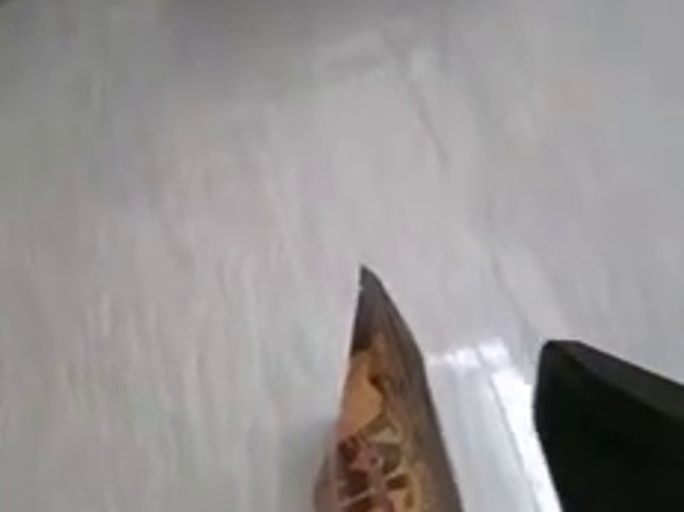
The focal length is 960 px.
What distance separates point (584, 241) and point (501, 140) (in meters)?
0.045

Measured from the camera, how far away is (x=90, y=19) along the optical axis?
0.371m

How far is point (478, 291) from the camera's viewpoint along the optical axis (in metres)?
0.334

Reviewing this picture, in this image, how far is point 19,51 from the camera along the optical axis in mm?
365

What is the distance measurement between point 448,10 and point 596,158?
0.079 meters

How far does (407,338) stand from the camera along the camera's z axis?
0.208m

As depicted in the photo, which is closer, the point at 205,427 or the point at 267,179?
the point at 205,427

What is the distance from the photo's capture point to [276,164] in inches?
13.76

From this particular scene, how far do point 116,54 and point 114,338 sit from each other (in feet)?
0.377

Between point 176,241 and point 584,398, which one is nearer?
point 584,398

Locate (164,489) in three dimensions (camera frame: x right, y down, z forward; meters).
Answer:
(-0.058, 0.076, 0.309)

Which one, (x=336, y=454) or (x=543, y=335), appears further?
(x=543, y=335)

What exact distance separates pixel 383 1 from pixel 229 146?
0.276ft

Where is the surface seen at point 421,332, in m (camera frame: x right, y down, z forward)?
(0.025, 0.025, 0.329)

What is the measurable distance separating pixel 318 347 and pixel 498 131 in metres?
0.102

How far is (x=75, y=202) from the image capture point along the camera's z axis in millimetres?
343

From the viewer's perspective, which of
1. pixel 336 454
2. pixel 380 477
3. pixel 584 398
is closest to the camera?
pixel 584 398

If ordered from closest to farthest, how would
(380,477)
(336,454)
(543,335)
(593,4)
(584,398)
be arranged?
(584,398) → (380,477) → (336,454) → (543,335) → (593,4)

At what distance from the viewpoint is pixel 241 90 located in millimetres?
360

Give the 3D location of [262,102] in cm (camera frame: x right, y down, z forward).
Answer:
(-3.1, -5.8, 35.8)

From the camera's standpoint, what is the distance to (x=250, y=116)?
35.6cm

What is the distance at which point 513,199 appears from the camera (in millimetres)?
346

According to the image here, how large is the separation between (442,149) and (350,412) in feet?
0.405
